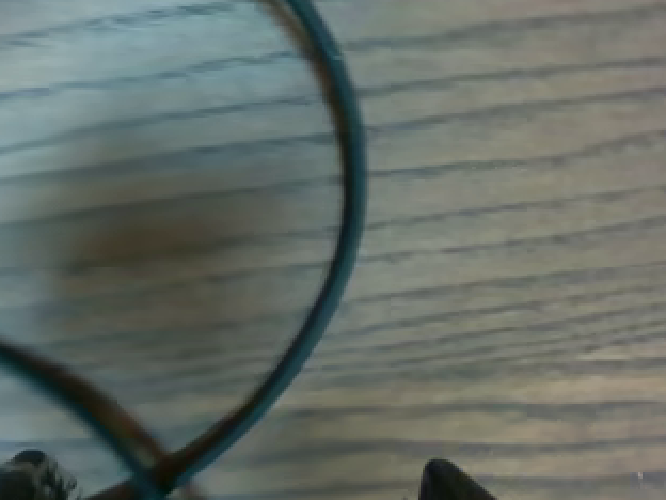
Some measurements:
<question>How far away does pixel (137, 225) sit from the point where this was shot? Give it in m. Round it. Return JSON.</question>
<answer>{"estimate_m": 0.14}</answer>
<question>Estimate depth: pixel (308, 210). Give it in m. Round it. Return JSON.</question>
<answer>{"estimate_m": 0.15}</answer>
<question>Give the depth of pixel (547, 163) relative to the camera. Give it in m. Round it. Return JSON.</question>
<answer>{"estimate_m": 0.16}</answer>
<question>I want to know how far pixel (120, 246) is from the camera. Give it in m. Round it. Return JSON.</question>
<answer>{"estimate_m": 0.14}</answer>
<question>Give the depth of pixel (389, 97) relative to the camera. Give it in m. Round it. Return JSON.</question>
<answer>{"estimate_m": 0.15}</answer>
